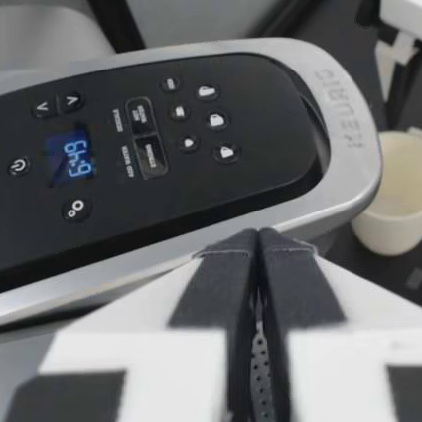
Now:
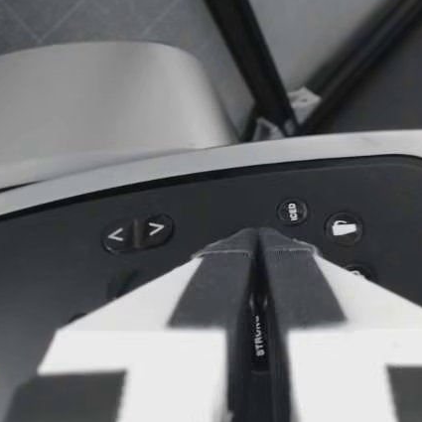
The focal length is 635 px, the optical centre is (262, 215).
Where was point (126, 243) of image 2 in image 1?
[51, 111]
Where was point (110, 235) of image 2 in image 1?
[38, 107]
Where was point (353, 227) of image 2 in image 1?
[213, 90]
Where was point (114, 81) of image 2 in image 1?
[31, 27]
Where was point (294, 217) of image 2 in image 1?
[172, 87]
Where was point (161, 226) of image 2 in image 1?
[76, 99]
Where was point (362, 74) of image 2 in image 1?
hidden
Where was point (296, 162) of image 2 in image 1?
[171, 58]
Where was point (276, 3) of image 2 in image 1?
[154, 24]
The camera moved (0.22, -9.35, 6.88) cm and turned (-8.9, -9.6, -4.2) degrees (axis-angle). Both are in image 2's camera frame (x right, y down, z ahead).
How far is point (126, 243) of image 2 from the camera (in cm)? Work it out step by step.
Match in image 1: (51, 111)
Lens distortion: small
Corrected for the turn = (51, 111) rotated by (8.9, 9.6, 4.2) degrees = (170, 1)
Disparity in y = 1 − 243 = -242 px
Pixels from centre = 1 − 215 = -214 px
Depth = (focal length × move down − pixels from centre × move ahead) / disparity = (635 × (-9.35) − (-214) × 6.88) / (-242) = (-5937.25 − (-1472.32)) / (-242) = -4464.93 / (-242) = 18.5 cm
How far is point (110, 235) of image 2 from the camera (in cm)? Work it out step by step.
Match in image 1: (38, 107)
Lens distortion: small
Corrected for the turn = (38, 107) rotated by (8.9, 9.6, 4.2) degrees = (157, -4)
Disparity in y = -4 − 235 = -239 px
Pixels from centre = -4 − 215 = -219 px
Depth = (focal length × move down − pixels from centre × move ahead) / disparity = (635 × (-9.35) − (-219) × 6.88) / (-239) = (-5937.25 − (-1506.72)) / (-239) = -4430.53 / (-239) = 18.5 cm
